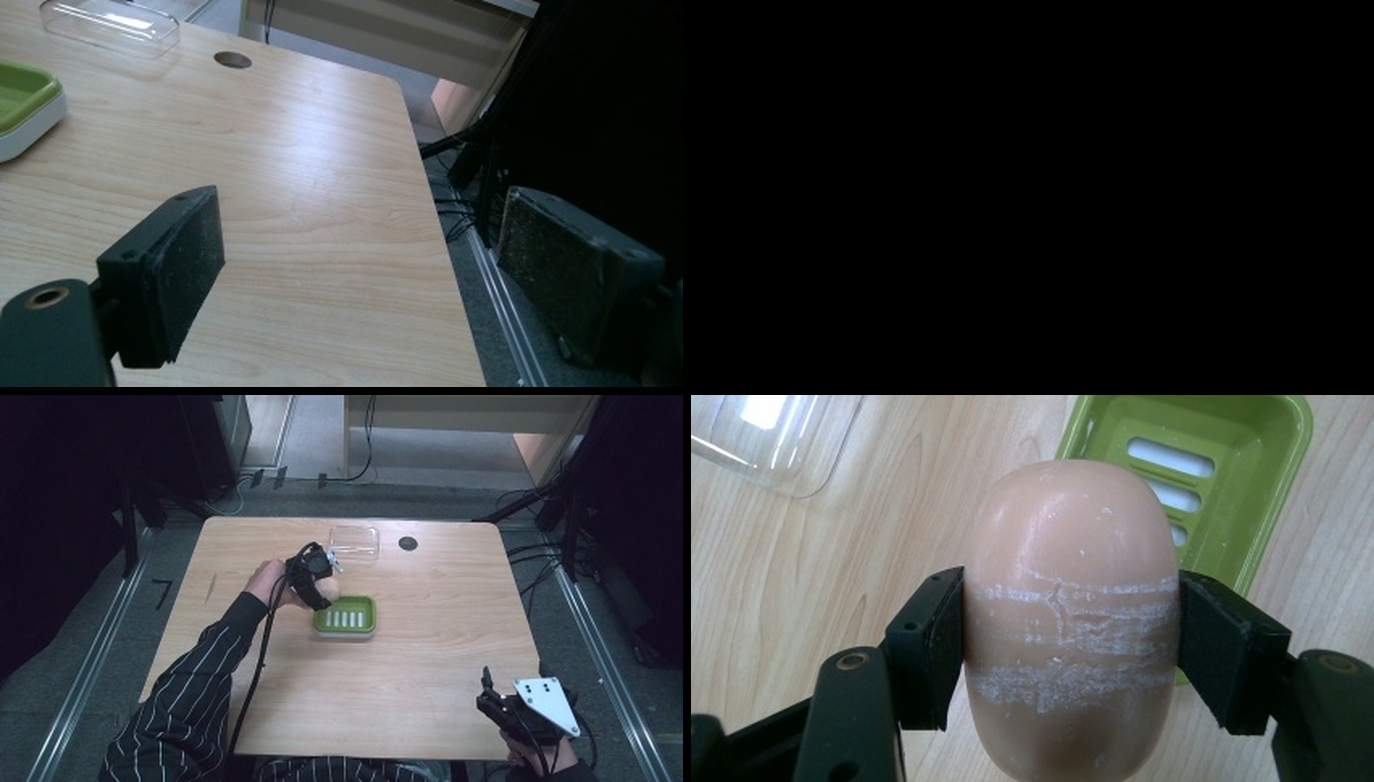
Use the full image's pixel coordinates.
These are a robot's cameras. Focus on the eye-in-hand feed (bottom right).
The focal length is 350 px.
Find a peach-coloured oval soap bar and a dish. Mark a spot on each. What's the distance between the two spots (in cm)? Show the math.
Peach-coloured oval soap bar: at (1075, 613), depth ≈ 7.4 cm
Dish: at (1205, 468), depth ≈ 15.7 cm
Offset across the image ≈ 9.2 cm
Depth offset = 15.7 − 7.4 = 8.3 cm
Distance = √(offset across the image² + depth offset²) = √(9.2² + 8.3²) = 12.4 cm
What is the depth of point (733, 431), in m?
0.214
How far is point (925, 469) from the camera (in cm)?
19.5
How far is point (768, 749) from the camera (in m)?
0.061
